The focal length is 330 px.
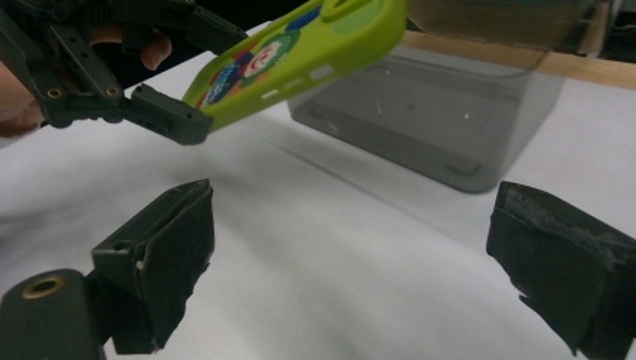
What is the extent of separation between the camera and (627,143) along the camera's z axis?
260 millimetres

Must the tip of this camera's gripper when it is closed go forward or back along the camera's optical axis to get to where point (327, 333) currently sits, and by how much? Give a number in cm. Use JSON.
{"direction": "forward", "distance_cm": 8.0}

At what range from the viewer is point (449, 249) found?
0.717 ft

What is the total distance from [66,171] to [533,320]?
452mm

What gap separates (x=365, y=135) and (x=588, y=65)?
30.7 cm

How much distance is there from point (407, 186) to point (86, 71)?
222 mm

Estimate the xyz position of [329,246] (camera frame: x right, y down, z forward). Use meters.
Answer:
(0.009, 0.049, 0.236)

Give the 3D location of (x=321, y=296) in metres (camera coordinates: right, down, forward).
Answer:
(0.003, 0.075, 0.210)

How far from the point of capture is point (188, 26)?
0.22 meters

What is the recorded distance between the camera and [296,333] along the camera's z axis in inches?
7.69

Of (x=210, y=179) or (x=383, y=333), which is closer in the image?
(x=383, y=333)

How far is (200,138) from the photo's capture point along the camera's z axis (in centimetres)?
17.6

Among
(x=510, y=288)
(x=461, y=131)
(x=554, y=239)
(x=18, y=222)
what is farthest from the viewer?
(x=18, y=222)

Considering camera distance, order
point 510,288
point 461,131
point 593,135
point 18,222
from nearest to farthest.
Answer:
point 510,288
point 461,131
point 593,135
point 18,222

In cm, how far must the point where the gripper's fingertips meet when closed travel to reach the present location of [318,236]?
13.7

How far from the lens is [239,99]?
0.16 m

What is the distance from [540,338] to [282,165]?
22.7cm

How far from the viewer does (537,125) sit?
0.899 ft

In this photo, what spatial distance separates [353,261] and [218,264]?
0.10 metres

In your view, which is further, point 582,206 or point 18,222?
point 18,222

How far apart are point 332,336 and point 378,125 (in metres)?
0.17

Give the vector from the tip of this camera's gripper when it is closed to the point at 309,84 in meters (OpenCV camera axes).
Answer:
(-0.012, -0.049, 0.033)

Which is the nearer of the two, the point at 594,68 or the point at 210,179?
the point at 210,179

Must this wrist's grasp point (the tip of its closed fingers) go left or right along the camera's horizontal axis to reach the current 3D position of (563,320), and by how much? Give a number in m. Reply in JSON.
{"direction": "right", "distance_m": 0.043}

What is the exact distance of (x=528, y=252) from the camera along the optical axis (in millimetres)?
76

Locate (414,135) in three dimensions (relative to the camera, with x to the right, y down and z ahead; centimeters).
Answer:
(7.5, -3.3, 25.0)

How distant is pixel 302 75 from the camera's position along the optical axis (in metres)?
0.14
